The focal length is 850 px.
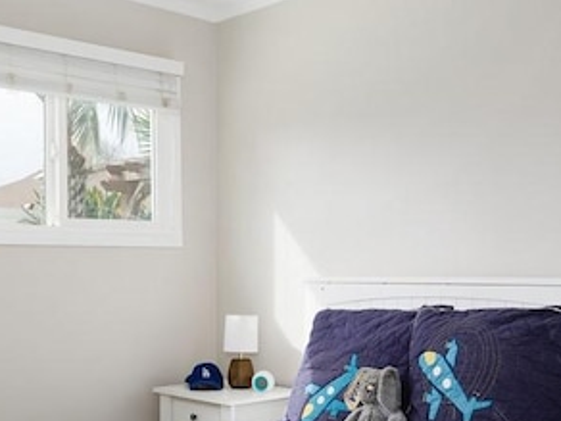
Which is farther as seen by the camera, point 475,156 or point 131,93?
point 131,93

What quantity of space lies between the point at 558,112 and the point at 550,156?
16 cm

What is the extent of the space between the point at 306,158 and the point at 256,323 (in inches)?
31.7

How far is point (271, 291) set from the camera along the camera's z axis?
163 inches

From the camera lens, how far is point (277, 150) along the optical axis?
4.17 metres

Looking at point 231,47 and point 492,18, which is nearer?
point 492,18

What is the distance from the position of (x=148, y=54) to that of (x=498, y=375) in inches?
94.5

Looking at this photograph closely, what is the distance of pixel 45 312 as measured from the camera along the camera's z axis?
3693 millimetres

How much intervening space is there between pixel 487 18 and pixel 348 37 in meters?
0.70

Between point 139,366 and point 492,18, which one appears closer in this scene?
point 492,18

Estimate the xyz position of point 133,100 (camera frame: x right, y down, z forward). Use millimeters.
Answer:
(-699, -515, 4061)

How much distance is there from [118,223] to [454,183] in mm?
1603

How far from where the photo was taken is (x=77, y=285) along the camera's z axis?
382 centimetres

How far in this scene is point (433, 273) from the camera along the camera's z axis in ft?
11.3

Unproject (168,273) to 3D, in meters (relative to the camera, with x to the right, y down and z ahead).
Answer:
(-0.56, 0.32, 4.20)

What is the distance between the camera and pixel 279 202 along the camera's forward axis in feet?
13.6

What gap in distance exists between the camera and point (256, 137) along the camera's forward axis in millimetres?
4279

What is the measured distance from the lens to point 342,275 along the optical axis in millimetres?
3805

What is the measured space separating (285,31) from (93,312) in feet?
5.29

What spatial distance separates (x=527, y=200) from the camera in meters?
3.20

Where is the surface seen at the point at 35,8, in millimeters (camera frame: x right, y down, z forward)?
(-1074, -879, 3762)
